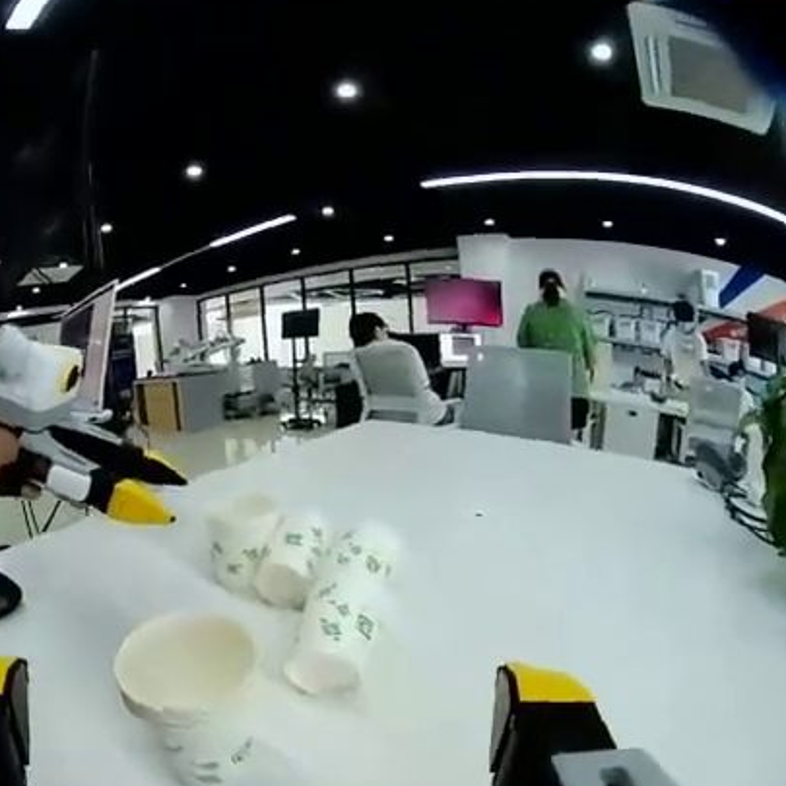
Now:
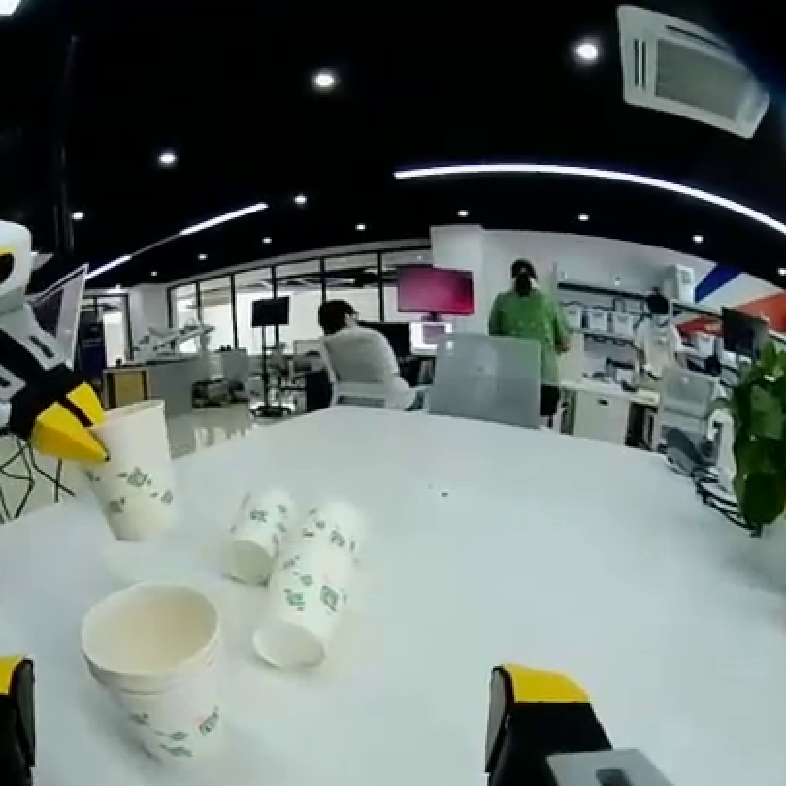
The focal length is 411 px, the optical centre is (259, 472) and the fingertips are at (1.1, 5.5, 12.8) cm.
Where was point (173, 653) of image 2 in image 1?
[207, 687]
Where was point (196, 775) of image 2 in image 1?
out of view
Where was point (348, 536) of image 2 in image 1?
[383, 560]
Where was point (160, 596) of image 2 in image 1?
[195, 627]
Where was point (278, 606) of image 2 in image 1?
[314, 635]
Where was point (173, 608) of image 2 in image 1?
[208, 640]
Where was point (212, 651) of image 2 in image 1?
[246, 683]
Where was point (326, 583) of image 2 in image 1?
[362, 611]
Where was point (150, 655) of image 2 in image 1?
[184, 688]
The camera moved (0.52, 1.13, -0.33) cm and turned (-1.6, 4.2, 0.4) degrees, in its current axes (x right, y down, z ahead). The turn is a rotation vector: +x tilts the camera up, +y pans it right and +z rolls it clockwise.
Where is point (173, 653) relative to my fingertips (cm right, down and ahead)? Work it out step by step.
Match in image 1: (207, 687)
Lens distortion: too large to triangulate
Depth ≈ 19.7 cm
Right of the camera ≈ -4.5 cm
Down from the camera ≈ 9.5 cm
From the fingertips = (right, down, depth) − fingertips = (-4.5, 9.5, 19.7) − (1.1, 5.5, 12.8) = (-5.6, 4.0, 6.9) cm
Would closing now pinch that exact spot? no
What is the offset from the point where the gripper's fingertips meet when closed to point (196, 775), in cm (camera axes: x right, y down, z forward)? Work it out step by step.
Match in image 1: out of view, so can't triangulate
Depth ≈ 19.0 cm
Right of the camera ≈ -3.6 cm
Down from the camera ≈ 17.7 cm
From the fingertips = (right, down, depth) − fingertips = (-3.6, 17.7, 19.0) − (1.1, 5.5, 12.8) = (-4.7, 12.2, 6.2) cm
Would closing now pinch that exact spot? no
